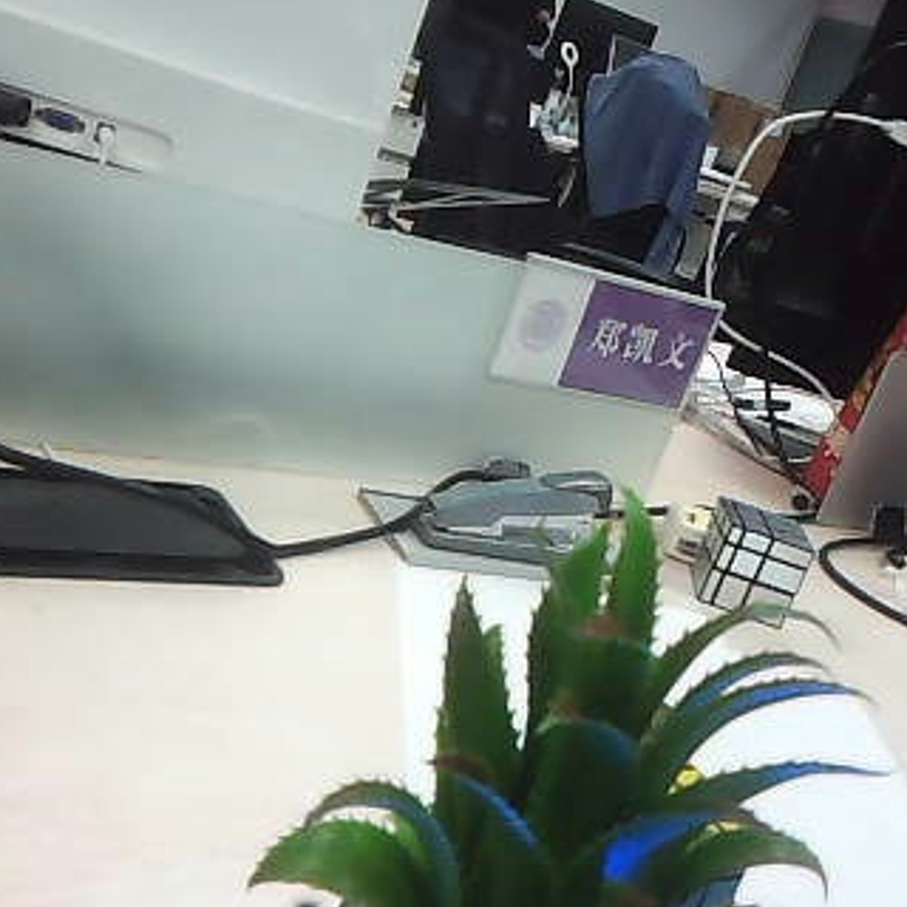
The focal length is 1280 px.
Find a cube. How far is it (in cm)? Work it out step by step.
Pixel: (755, 559)
Edge pixels: (705, 545), (799, 577)
Span in the image = sqrt((799 - 705)^2 + (577 - 545)^2) = 99 px
Real span ≈ 6.2 cm
Depth = focal length * real span / span in the image = 1280 * 6.2 / 99 = 80.2 cm
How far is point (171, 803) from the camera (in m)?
0.47
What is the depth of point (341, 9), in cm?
85.1
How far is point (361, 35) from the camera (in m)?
0.86
